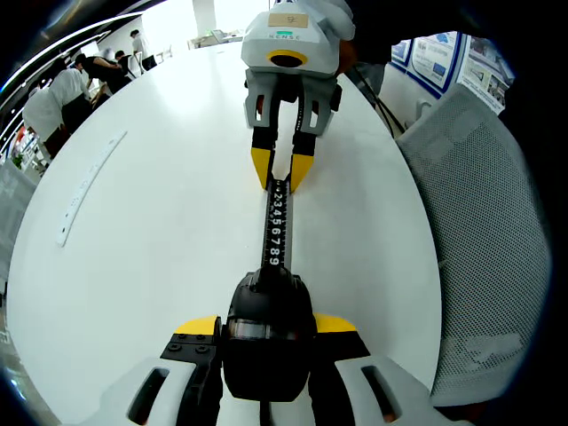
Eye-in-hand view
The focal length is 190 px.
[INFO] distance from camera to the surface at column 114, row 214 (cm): 20.7
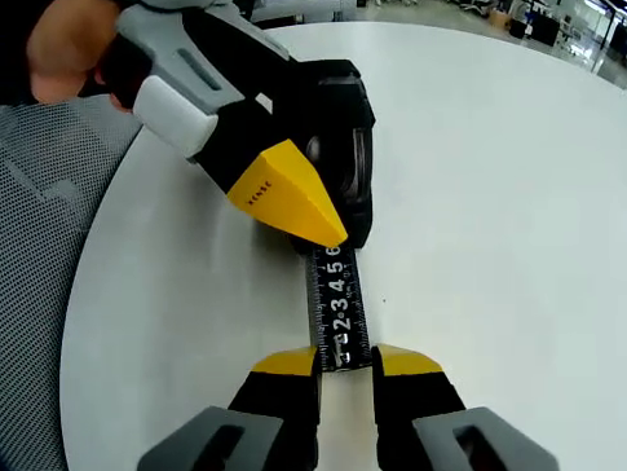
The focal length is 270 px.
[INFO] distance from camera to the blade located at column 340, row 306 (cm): 12.2
